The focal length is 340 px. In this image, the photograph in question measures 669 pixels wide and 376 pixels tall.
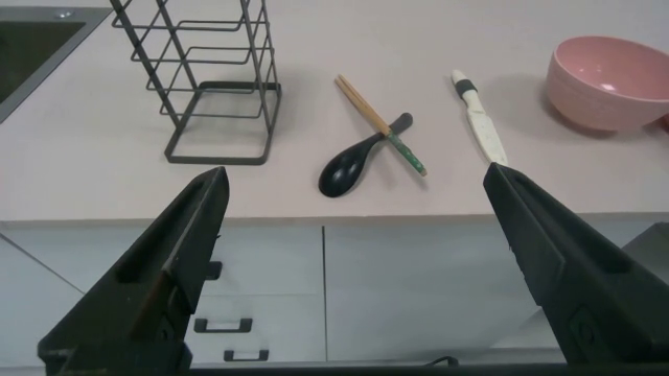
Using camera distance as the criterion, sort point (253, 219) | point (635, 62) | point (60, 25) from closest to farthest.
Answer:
point (253, 219) → point (635, 62) → point (60, 25)

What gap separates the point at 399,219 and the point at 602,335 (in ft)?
0.921

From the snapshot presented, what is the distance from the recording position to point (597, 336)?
7.6cm

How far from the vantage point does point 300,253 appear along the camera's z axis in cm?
43.5

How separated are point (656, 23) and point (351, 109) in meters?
0.748

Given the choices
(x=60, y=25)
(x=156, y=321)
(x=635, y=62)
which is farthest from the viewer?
(x=60, y=25)

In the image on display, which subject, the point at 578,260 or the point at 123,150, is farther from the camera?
the point at 123,150

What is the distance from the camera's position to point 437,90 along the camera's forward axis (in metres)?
0.506

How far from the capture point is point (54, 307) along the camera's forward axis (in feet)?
1.899

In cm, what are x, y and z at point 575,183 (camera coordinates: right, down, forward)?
(28.0, -1.1, 39.0)

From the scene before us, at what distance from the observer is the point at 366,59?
562 millimetres

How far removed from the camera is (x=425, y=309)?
0.618 metres

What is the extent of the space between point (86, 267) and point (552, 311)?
54.4cm

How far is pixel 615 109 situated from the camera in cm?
38.8

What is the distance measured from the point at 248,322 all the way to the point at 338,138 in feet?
1.331

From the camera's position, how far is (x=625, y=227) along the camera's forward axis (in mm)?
409

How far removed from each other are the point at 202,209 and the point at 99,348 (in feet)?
0.151

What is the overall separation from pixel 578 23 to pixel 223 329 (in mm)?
935

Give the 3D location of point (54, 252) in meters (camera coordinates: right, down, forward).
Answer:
(-0.346, 0.075, 0.428)

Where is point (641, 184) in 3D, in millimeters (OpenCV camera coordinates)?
(359, -10, 393)

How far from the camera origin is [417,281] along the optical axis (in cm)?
51.8

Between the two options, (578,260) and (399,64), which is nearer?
(578,260)
